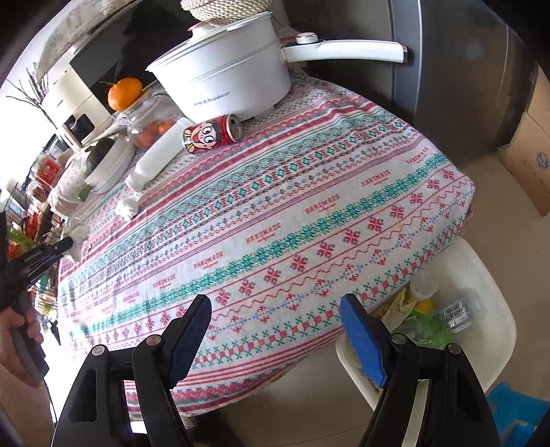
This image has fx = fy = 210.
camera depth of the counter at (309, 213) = 222mm
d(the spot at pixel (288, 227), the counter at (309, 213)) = 27mm
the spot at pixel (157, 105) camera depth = 338mm
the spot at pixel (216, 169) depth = 298mm
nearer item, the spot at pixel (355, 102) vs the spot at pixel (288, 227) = the spot at pixel (288, 227)
